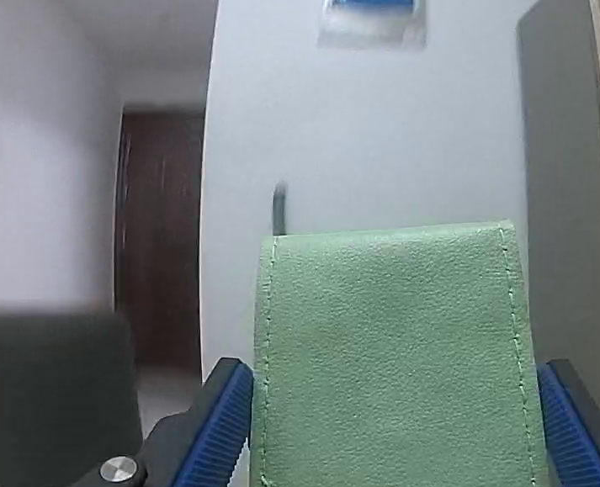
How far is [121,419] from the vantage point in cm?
104.2

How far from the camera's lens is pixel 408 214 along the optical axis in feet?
4.788

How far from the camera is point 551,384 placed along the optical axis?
96 mm

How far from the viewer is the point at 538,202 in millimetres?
1358

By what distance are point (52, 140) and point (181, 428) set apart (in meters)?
3.324

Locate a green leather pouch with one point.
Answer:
[398, 412]

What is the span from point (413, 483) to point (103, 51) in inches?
161.47

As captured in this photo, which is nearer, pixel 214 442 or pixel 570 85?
pixel 214 442

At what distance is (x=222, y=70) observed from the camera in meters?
1.473

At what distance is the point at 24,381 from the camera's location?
3.000 ft

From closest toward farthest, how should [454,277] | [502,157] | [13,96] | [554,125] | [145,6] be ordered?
[454,277] < [554,125] < [502,157] < [13,96] < [145,6]

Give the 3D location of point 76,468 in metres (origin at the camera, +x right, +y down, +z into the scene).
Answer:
(-0.504, 0.478, 0.975)

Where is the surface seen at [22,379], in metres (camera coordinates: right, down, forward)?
(-0.570, 0.270, 0.912)

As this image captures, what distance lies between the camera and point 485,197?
1.459 metres

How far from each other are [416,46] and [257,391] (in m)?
1.535

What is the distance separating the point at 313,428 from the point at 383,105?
1.449 m

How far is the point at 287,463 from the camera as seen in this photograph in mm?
110

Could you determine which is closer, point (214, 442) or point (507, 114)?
point (214, 442)
